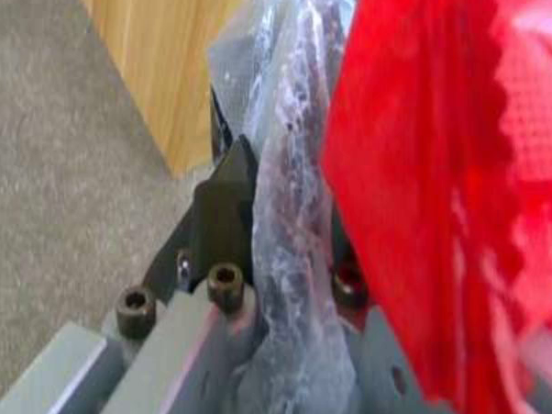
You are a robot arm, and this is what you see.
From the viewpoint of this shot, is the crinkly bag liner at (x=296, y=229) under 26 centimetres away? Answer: yes
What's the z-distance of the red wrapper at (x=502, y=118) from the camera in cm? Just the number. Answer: 6.4
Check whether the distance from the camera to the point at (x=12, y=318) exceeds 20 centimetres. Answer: yes
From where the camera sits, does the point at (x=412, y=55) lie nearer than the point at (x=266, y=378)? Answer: yes
